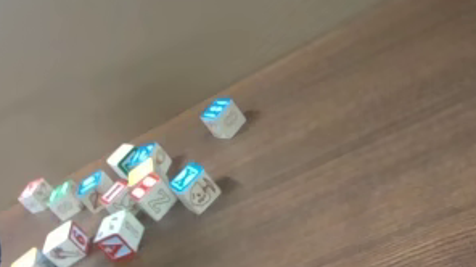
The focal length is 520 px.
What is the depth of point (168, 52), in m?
0.648
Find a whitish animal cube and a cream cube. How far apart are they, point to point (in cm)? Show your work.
Whitish animal cube: at (221, 116), depth ≈ 54.5 cm
Cream cube: at (65, 248), depth ≈ 51.3 cm
Gap in the image plane ≈ 19.9 cm
Depth gap = 54.5 - 51.3 = 3.2 cm
Distance = √(gap in the image plane² + depth gap²) = √(19.9² + 3.2²) = 20.2 cm
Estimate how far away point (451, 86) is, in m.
0.414
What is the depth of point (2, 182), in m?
0.743
